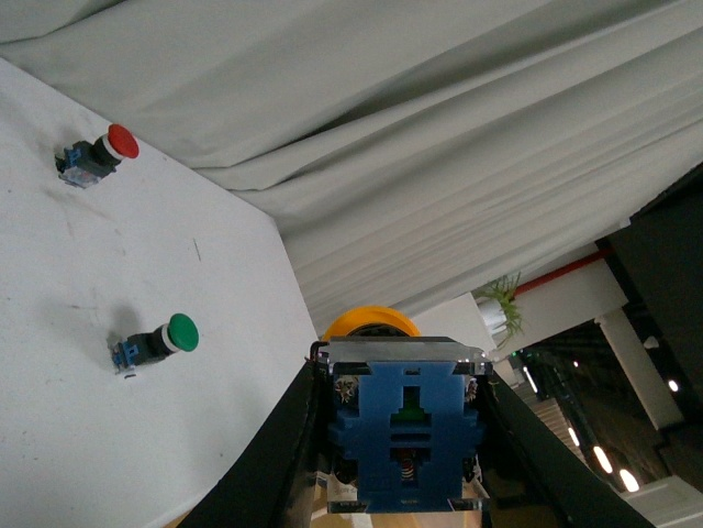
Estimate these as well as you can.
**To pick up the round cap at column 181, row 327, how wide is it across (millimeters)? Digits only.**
34

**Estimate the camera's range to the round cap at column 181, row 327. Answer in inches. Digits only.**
16.1

